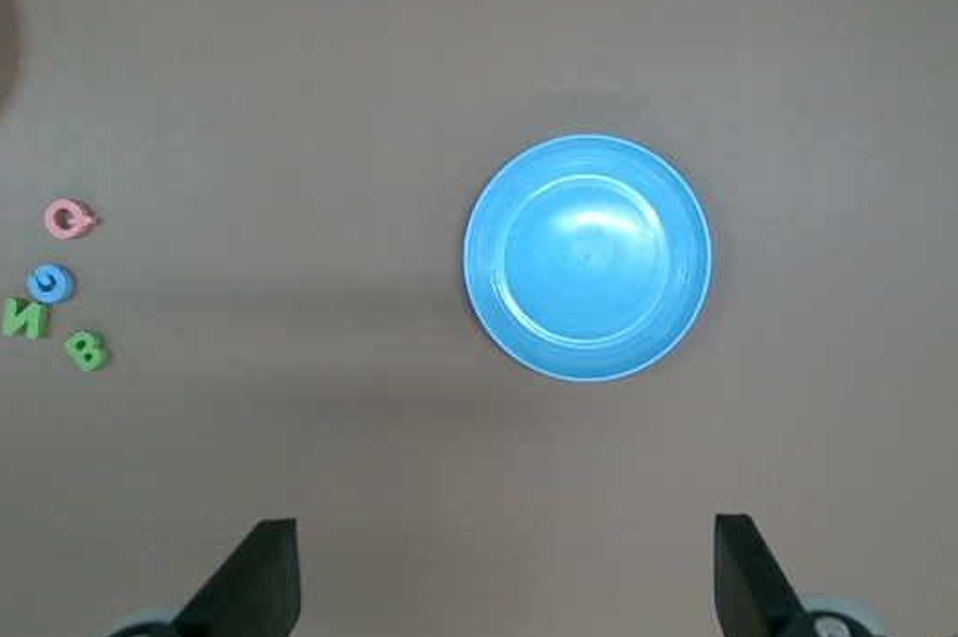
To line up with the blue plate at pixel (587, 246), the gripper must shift right.
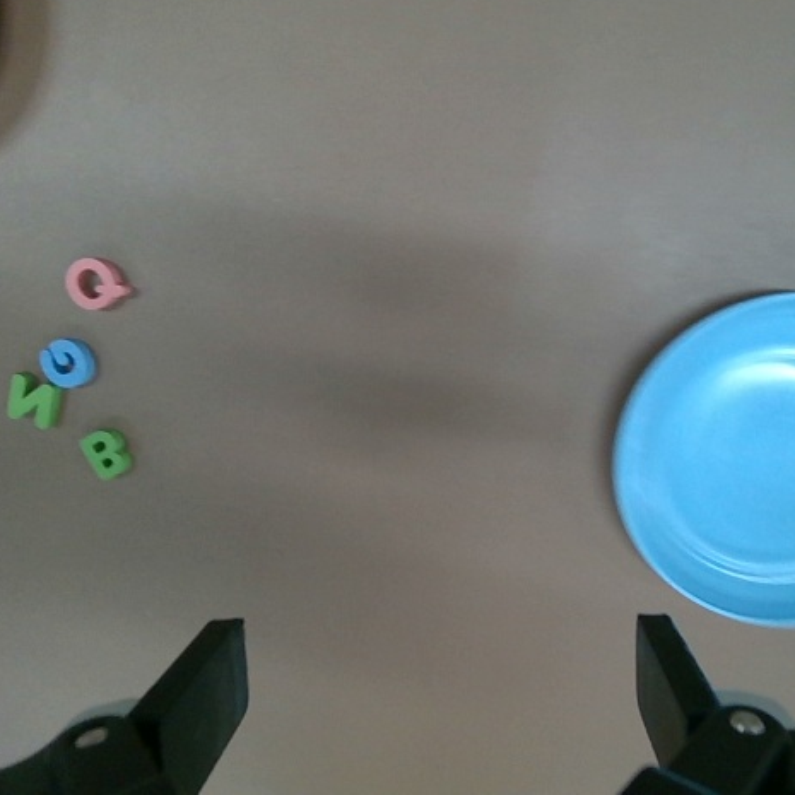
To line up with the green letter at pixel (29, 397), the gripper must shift left.
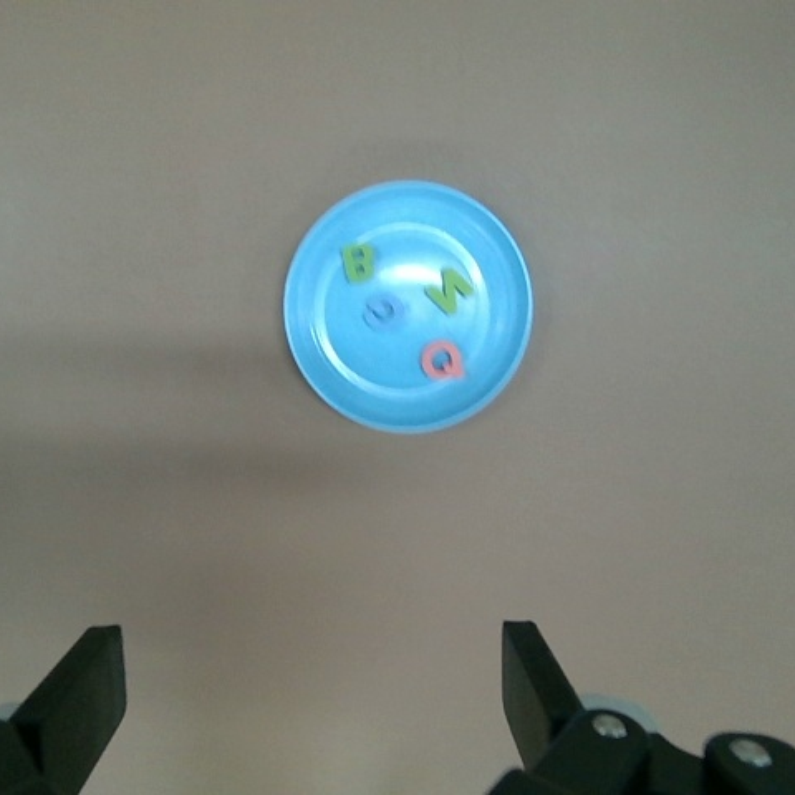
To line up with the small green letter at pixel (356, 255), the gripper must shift right.
